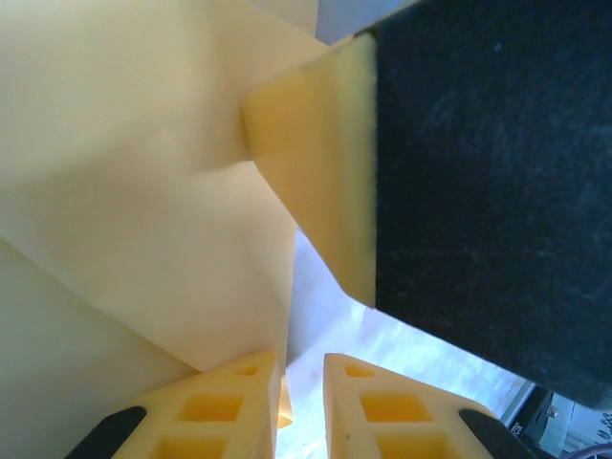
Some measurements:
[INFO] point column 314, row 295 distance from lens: 99 mm
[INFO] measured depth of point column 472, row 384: 210 mm
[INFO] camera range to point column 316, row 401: 111 mm
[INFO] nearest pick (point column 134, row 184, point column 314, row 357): point column 134, row 184
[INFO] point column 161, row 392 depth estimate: 69 mm
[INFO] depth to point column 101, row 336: 64 mm
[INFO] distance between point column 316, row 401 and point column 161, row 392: 56 mm
